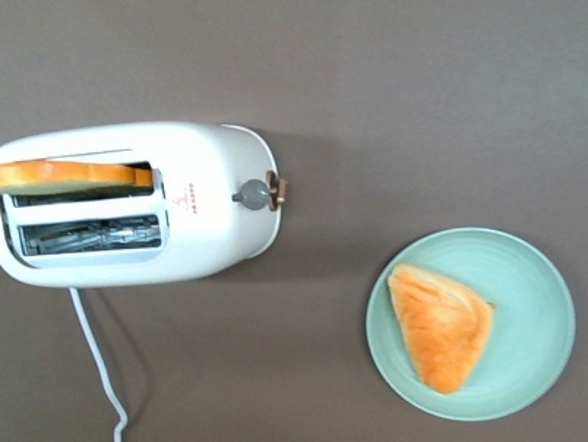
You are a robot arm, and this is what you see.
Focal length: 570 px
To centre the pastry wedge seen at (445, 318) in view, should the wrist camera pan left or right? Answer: right
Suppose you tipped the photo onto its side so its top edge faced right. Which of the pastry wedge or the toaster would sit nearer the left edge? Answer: the pastry wedge
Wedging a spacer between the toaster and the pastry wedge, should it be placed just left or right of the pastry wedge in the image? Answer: left
